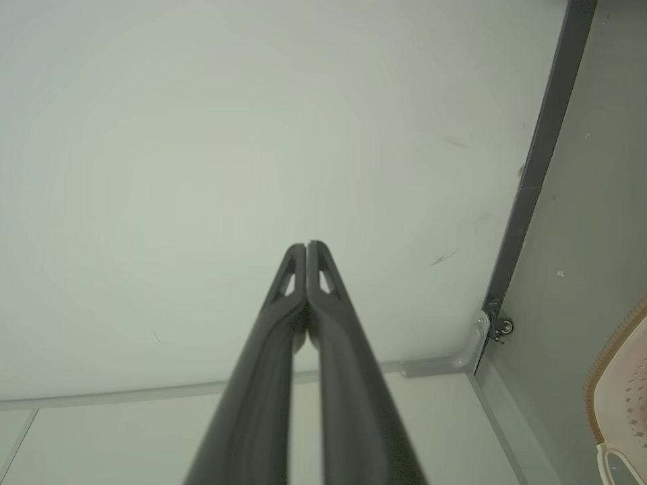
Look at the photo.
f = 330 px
Operator: So how far away from us is the basket at 621,351 in this picture?
A) 382 millimetres
B) 245 millimetres
Robot: A) 382 millimetres
Operator: Range to the spot at 646,125?
A) 271 millimetres
B) 459 millimetres
Robot: B) 459 millimetres
Operator: The spot at 101,69: less than 300 millimetres from camera?
A) No
B) Yes
Robot: A) No
Operator: Measure the straight-line distance from the basket at 621,351 to the spot at 566,297.
A) 284 millimetres
B) 190 millimetres
Robot: A) 284 millimetres
Operator: So how far is the spot at 646,125 from the spot at 399,132?
A) 159 millimetres
B) 317 millimetres
C) 635 millimetres
Robot: B) 317 millimetres
